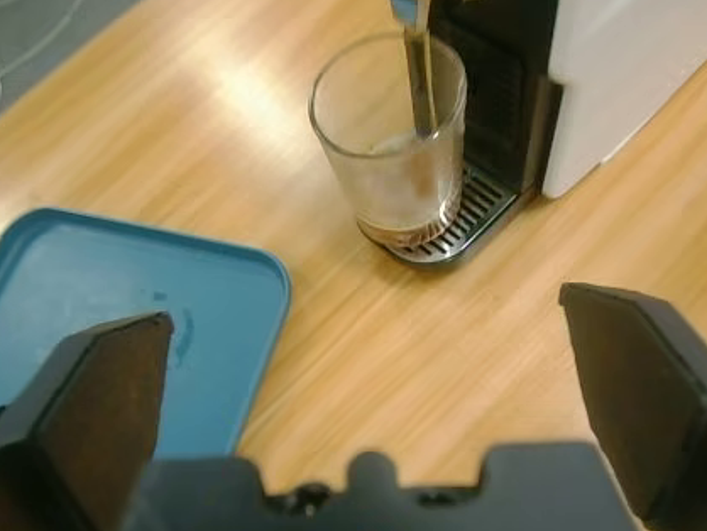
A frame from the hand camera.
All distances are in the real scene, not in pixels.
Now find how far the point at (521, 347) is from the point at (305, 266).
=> 147mm
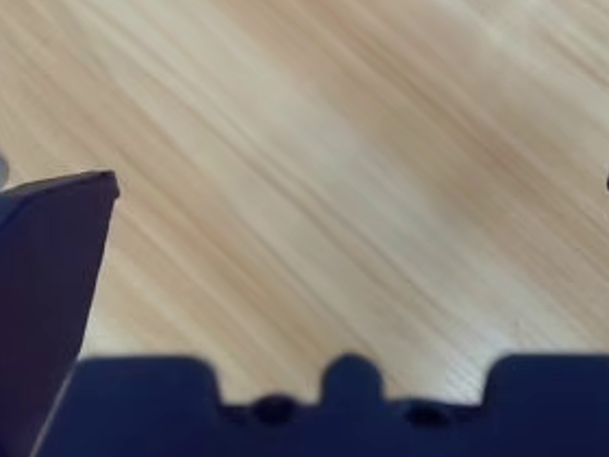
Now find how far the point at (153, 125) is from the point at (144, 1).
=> 70mm
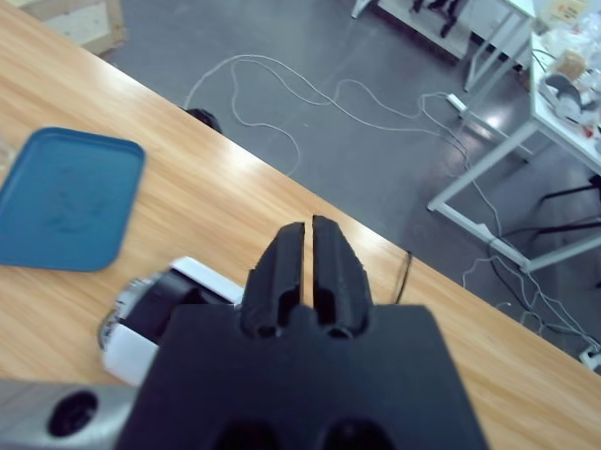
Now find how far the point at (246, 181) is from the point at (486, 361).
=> 551mm
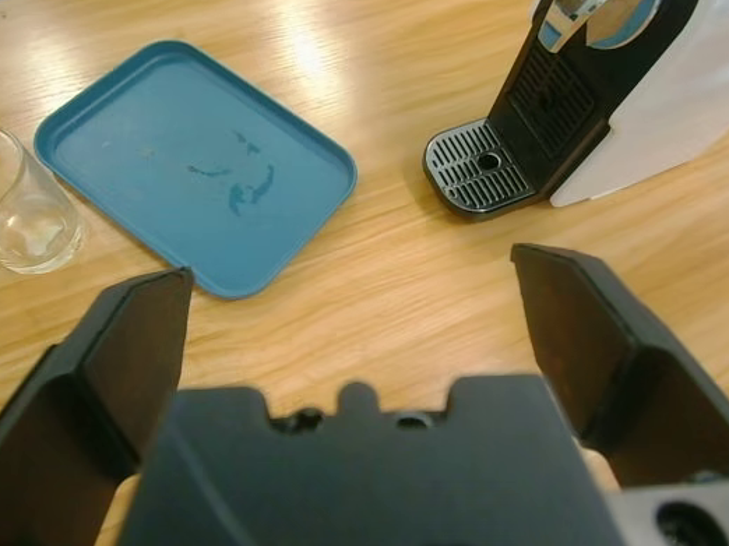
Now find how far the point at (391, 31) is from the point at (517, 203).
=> 232mm
